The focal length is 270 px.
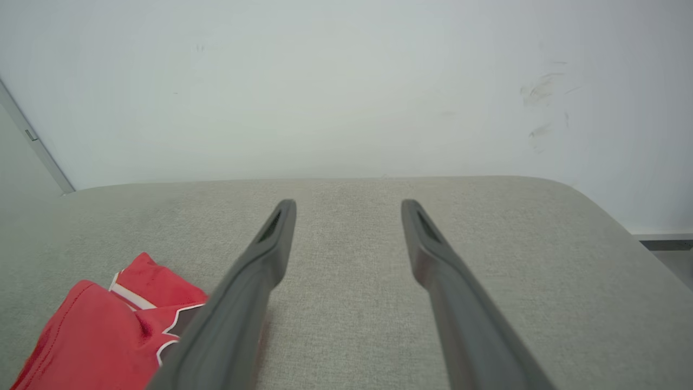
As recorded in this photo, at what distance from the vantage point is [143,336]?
0.695ft

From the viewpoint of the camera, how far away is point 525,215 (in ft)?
1.208

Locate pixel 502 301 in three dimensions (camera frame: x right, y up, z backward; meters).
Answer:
(0.153, -0.107, -0.255)

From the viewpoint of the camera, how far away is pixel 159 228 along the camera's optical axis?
1.321ft

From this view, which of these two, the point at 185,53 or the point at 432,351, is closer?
the point at 432,351

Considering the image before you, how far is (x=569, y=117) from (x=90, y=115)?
4.042 ft

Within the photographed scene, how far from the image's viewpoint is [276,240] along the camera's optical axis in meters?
0.085

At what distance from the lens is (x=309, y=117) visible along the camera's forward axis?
0.645 m

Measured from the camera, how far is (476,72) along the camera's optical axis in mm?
556

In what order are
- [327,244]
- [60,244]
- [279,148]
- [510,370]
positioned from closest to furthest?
[510,370]
[327,244]
[60,244]
[279,148]

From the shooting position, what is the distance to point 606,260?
11.45 inches

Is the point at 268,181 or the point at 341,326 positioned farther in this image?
the point at 268,181

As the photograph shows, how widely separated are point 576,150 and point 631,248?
39.9 cm

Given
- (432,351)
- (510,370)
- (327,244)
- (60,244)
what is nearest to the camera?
(510,370)

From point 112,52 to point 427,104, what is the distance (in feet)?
2.522

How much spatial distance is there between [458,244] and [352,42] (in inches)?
18.09

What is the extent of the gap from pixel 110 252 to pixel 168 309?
20.9 cm

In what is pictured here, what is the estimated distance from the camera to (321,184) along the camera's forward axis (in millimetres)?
492

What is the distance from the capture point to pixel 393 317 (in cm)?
24.9

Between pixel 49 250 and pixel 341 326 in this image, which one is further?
pixel 49 250

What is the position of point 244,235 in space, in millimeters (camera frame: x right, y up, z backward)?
(-141, -61, -369)

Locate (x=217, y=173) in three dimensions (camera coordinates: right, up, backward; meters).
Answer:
(-0.367, 0.055, -0.759)

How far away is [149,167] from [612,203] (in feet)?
4.245
